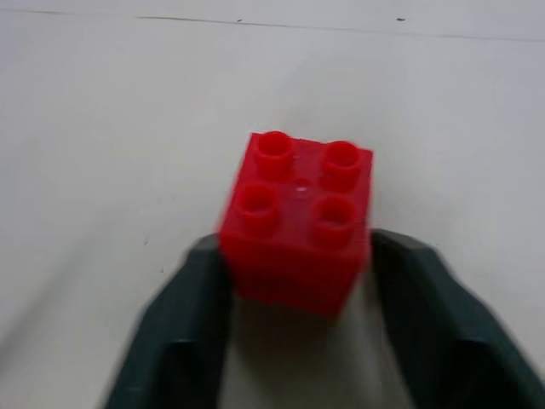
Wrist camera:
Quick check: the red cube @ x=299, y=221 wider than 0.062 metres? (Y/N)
N
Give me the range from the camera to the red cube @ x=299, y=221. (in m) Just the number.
0.08
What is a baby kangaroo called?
A baby kangaroo is called a joey.
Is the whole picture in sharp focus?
No, the picture is rather soft, and the gripper fingers in the foreground look blurry.
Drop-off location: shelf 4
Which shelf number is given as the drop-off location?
The drop-off location is shelf 4.
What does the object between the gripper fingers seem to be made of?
Shiny hard plastic
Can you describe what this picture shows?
A red toy building block with four round studs sits between two dark gripper fingers above a pale, mostly plain surface.
